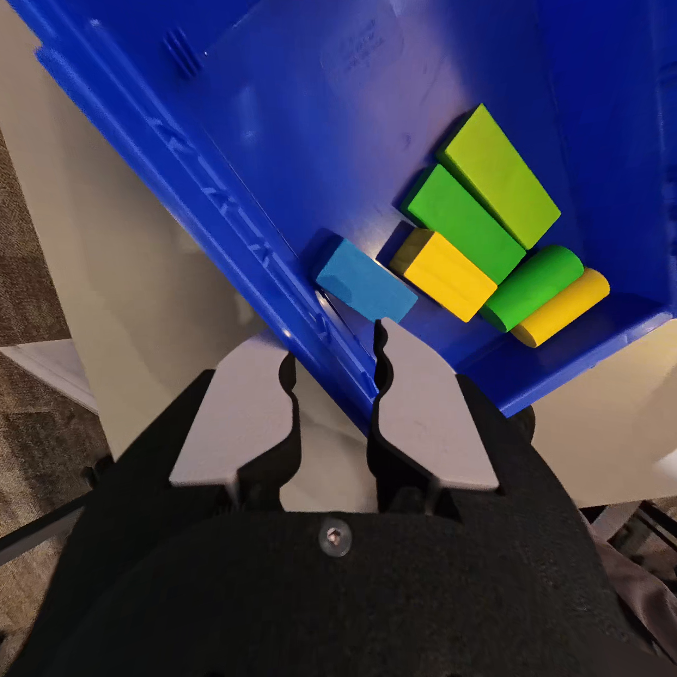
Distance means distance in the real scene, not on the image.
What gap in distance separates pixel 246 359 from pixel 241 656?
7.2cm

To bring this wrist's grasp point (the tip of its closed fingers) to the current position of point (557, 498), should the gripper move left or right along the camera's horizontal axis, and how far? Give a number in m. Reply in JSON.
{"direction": "right", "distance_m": 0.047}

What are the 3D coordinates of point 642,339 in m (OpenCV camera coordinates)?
(0.288, 0.001, 0.269)

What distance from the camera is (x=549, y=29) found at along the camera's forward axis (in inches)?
6.06

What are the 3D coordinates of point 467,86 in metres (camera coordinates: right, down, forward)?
(0.073, -0.144, 0.162)

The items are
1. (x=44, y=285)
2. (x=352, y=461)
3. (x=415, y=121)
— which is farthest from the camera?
(x=44, y=285)

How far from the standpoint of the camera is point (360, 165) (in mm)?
171

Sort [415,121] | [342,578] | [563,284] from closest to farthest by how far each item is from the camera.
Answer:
1. [342,578]
2. [415,121]
3. [563,284]

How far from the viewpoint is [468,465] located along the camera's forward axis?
0.217 ft

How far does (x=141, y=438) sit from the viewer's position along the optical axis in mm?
70

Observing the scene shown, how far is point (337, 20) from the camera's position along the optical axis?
0.14m

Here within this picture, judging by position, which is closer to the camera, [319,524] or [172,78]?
[319,524]

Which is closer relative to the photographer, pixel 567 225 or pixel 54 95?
pixel 54 95

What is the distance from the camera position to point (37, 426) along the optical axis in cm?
97.1

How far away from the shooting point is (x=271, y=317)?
0.10 m

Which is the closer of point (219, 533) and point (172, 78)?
point (219, 533)

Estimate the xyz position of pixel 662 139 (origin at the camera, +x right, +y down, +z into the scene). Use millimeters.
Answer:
(164, -101, 144)

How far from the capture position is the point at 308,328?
119mm

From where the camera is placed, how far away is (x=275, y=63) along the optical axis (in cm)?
14.3

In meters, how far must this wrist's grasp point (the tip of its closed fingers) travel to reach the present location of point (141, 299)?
0.13

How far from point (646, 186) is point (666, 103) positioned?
4.0 centimetres

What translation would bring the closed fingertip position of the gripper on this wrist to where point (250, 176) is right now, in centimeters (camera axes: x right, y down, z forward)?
(-4.9, -8.4, 1.7)

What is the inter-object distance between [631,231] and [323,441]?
0.27 meters

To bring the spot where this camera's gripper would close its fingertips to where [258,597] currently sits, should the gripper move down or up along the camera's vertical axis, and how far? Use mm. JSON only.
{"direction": "down", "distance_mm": 47}

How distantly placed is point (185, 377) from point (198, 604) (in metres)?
0.19

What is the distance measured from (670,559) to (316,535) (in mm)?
3039

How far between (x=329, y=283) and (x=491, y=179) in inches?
4.54
